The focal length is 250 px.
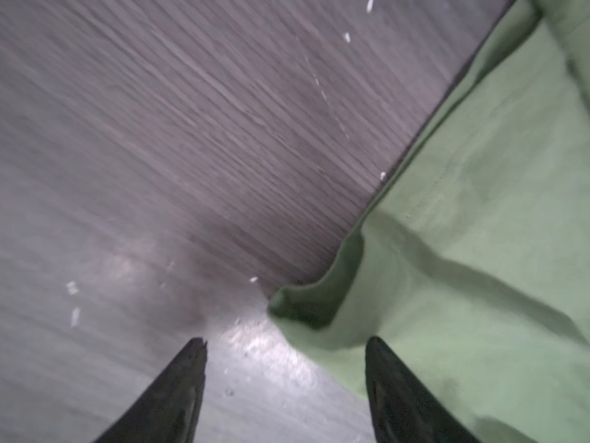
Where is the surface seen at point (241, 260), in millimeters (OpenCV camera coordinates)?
(-23, 15, 104)

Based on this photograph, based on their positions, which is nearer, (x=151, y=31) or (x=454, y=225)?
(x=151, y=31)

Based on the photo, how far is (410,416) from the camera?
0.066 m

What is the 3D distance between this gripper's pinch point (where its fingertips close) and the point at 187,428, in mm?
35

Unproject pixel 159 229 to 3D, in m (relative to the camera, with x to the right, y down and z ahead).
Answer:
(-0.053, 0.003, 0.093)

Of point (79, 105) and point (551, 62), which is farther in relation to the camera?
point (551, 62)

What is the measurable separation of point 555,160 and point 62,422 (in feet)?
0.801

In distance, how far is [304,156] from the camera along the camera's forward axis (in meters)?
0.103

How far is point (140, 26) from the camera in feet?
0.261

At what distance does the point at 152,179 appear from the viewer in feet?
0.293

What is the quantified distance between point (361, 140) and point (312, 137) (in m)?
0.022

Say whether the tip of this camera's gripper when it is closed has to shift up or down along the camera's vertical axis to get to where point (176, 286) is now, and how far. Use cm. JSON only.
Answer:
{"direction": "up", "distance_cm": 2.3}

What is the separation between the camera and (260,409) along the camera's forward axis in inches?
4.74

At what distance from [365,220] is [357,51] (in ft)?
0.218

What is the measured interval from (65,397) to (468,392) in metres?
0.191

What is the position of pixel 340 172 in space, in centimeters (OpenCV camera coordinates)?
(2.0, -2.0, 10.9)

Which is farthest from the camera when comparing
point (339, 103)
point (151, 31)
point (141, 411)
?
point (339, 103)

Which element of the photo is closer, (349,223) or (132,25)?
(132,25)

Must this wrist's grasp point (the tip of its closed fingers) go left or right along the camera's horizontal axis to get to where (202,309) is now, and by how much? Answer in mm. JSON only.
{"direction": "left", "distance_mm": 33}

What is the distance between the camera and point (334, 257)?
4.55 inches

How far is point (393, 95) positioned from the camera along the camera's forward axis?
0.355ft

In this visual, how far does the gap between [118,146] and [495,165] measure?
0.160 meters

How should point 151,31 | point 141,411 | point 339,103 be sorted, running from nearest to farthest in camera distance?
1. point 141,411
2. point 151,31
3. point 339,103

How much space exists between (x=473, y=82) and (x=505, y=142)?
1.18 inches

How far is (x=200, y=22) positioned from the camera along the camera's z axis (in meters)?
0.084

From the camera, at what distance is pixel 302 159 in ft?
0.338

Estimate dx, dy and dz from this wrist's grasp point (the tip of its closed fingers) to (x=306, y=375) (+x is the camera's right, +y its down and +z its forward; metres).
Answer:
(0.012, 0.022, 0.028)
